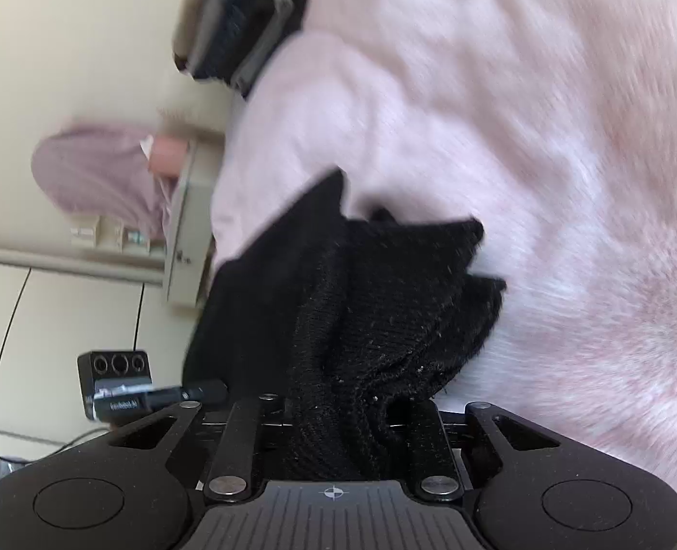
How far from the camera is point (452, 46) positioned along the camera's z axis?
177 mm

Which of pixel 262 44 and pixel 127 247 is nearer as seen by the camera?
pixel 262 44

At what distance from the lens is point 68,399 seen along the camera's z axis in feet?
3.60

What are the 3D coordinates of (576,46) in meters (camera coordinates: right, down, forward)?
(0.097, -0.095, 0.100)

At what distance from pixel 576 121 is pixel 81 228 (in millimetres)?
1652

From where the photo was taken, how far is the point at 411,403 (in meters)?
0.09

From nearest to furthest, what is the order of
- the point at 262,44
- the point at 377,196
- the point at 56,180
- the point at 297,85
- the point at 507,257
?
1. the point at 507,257
2. the point at 377,196
3. the point at 297,85
4. the point at 262,44
5. the point at 56,180

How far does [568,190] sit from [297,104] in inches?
13.10

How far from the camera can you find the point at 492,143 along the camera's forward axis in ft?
0.48

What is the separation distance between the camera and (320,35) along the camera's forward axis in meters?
0.37

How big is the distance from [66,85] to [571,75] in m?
1.40

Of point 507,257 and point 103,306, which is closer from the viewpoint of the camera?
point 507,257

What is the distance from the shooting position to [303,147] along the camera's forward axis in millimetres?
330

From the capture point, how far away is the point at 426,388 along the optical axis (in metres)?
0.10

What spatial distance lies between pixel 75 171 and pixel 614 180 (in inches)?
58.15

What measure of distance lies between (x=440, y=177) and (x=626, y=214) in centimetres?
10.1

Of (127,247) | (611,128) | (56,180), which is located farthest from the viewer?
(127,247)

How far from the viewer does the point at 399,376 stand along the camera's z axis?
3.86 inches

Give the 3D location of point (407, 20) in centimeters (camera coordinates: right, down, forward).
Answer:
(5.2, -19.4, 21.9)

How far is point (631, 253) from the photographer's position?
8.5cm

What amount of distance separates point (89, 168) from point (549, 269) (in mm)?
1412

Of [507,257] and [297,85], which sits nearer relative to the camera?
[507,257]

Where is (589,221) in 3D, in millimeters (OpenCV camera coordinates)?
(87, -20, 101)
